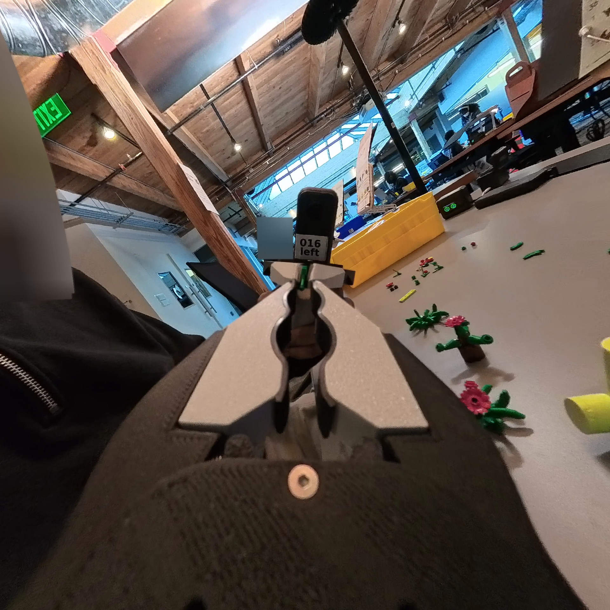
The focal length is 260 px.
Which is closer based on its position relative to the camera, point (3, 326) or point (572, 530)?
point (572, 530)

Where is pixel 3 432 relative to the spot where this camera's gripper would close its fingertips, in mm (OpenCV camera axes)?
(-205, 102, 22)

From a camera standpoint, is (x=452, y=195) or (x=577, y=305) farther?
(x=452, y=195)

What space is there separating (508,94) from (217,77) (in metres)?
3.52

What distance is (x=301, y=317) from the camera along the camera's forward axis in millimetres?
258

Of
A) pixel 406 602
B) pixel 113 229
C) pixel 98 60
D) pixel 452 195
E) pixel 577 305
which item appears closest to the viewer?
pixel 406 602

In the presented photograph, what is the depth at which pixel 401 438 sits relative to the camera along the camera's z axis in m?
0.06

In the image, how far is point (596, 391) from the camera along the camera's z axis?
0.14 meters

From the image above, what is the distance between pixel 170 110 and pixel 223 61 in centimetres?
202.5

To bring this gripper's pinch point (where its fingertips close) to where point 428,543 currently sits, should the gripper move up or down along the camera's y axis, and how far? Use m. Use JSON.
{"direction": "down", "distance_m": 0.054}

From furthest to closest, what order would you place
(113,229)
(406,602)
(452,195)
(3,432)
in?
1. (113,229)
2. (452,195)
3. (3,432)
4. (406,602)

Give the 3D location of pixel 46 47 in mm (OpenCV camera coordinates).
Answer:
(-1525, -1520, 1512)

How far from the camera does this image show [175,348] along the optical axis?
374 millimetres

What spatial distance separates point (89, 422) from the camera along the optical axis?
219 mm

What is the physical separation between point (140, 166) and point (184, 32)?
284.0 cm

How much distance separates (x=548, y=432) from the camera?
135mm

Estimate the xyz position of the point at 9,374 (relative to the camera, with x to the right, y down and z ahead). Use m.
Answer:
(-0.218, 0.051, 0.188)

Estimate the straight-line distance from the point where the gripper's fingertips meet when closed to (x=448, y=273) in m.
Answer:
0.33

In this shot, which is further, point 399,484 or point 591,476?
point 591,476

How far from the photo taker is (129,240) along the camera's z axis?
4541 millimetres

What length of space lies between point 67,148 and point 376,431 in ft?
15.14

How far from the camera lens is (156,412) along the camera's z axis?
0.07m

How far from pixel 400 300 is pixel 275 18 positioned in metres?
2.77

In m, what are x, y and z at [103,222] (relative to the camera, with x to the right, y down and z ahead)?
(-3.263, -1.337, 4.150)

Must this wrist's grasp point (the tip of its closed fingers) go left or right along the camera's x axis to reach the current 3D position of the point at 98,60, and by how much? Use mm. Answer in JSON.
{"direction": "left", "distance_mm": 1438}

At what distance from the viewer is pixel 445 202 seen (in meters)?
0.72

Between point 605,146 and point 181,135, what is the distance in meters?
4.53
